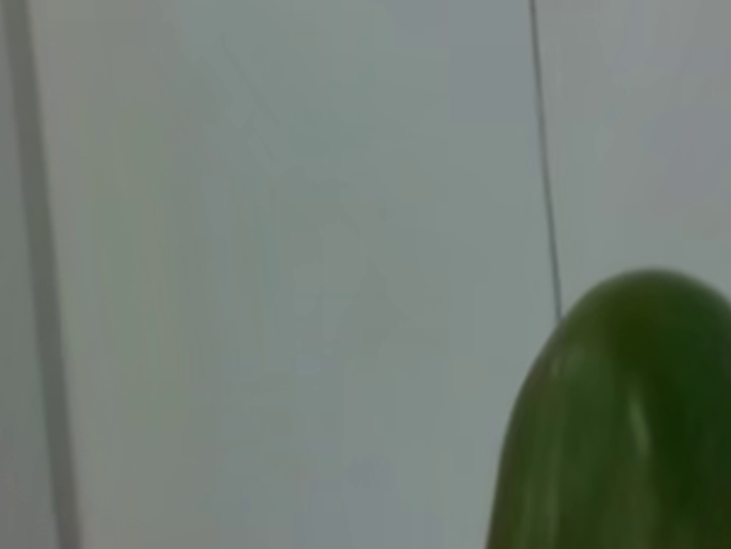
> Which sits closer to the camera, the point at <389, 219> or the point at <700, 74>, in this frame?
the point at <700, 74>
> If you measured from the camera, would the point at <469, 307> or the point at <151, 331> be closer?
the point at <469, 307>
> Give me the range from the camera to the point at <295, 465>.
about 30.3 inches
> For the point at <443, 18> and the point at <268, 482>, which is farther from the camera?
the point at <268, 482>
